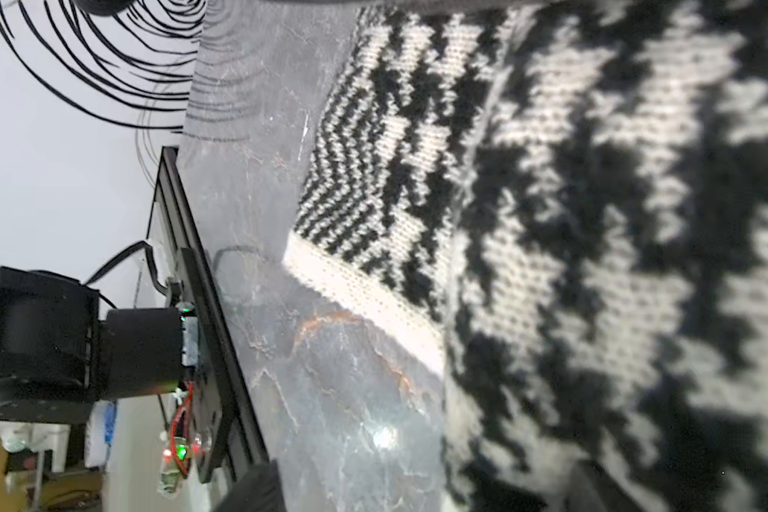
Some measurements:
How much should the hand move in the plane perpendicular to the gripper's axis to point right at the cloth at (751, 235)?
4.7 cm to the right; 5.1 cm up

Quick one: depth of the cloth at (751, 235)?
7.3 cm

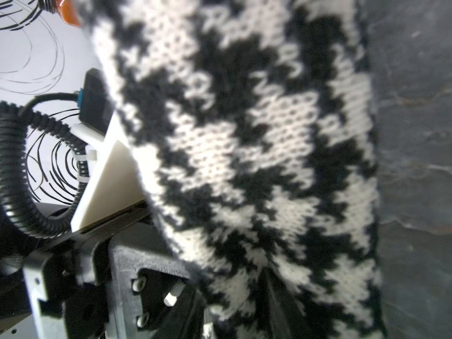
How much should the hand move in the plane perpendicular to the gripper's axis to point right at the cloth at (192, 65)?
1.0 cm to the left; 8.8 cm up

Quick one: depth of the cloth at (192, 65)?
4.4 cm

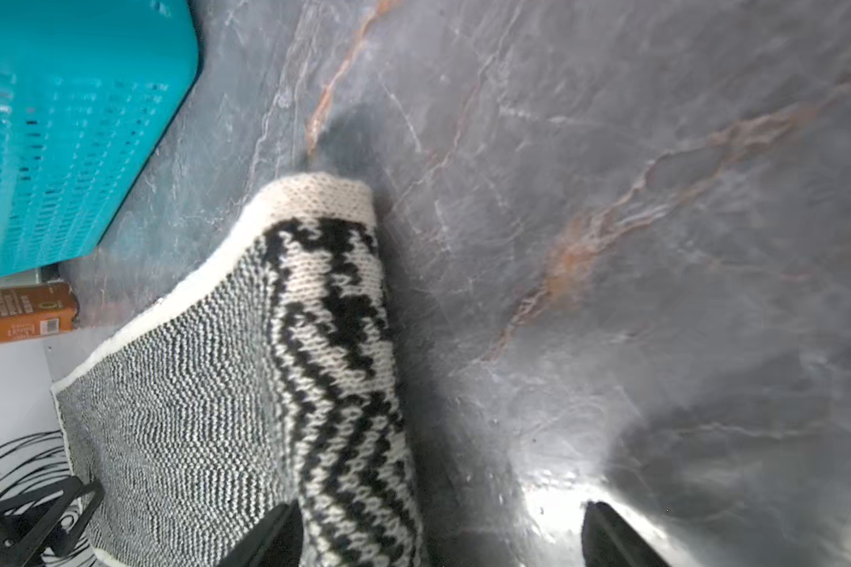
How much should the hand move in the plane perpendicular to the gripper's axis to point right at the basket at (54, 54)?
15.1 cm to the left; 10.3 cm up

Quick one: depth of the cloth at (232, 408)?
21.1 cm

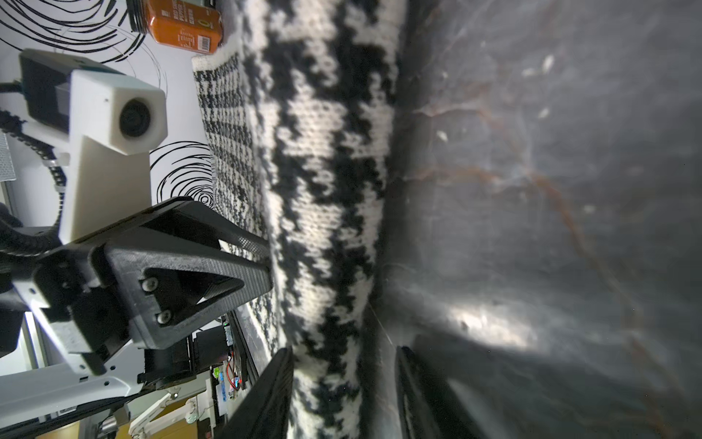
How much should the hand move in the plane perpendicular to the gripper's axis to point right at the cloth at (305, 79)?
1.0 cm to the left; 8.9 cm up

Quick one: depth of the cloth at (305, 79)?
6.2 cm

